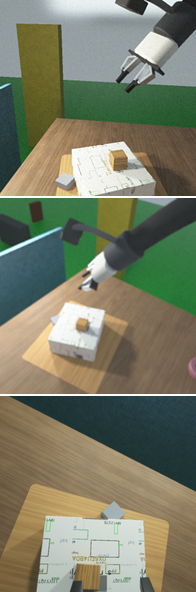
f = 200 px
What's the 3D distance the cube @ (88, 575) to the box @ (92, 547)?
roughly 5.9 cm
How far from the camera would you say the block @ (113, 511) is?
roughly 46.0 cm
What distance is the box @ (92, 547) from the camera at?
roughly 36.7 cm
